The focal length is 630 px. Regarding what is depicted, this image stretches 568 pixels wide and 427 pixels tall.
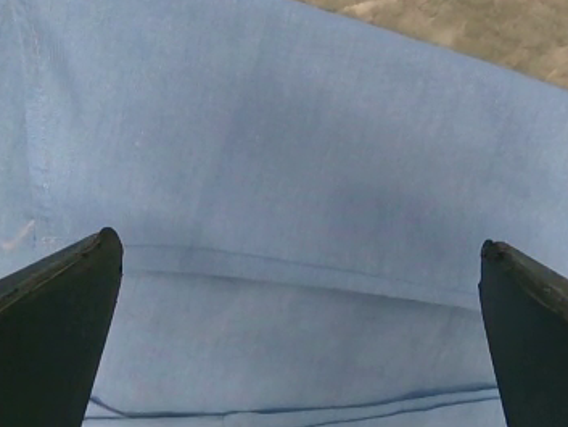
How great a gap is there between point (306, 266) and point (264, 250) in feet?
0.053

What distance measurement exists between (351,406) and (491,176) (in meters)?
0.100

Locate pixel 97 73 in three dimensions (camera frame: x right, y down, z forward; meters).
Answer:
(-0.061, -0.046, 0.207)

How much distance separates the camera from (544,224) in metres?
0.230

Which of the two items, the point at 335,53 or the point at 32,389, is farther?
the point at 335,53

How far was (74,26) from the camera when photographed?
0.204 m

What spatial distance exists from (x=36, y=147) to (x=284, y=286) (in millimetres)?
96

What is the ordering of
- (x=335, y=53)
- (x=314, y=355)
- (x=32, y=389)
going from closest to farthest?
(x=32, y=389) → (x=335, y=53) → (x=314, y=355)

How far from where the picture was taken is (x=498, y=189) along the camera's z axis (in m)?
0.226

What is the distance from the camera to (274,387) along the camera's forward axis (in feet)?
0.774

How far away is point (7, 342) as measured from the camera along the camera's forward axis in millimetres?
102

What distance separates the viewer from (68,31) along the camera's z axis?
20.5 cm

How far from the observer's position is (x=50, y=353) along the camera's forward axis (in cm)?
11.8

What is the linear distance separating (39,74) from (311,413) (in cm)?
15.2

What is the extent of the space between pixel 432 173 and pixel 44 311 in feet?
0.485

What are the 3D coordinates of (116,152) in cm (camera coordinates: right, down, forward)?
(-5.5, -2.1, 21.3)

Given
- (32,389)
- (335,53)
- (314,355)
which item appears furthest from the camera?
(314,355)

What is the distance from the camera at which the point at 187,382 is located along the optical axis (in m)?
0.232

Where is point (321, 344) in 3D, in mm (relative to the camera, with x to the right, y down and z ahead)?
(14, 47, 233)

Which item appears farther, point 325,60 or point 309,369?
point 309,369

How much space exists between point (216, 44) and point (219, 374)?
0.383 feet

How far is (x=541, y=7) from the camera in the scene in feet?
0.714

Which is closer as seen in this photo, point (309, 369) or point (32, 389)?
point (32, 389)
